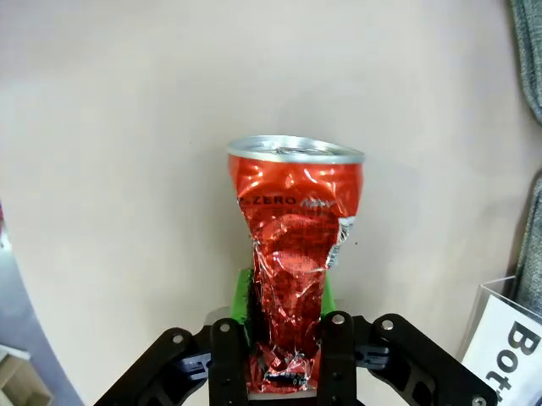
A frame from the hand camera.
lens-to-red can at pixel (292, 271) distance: 10.8 cm
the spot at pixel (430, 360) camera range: 8.0 cm
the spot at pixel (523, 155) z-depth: 14.2 cm
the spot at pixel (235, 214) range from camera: 14.8 cm
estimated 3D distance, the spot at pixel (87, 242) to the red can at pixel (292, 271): 11.9 cm
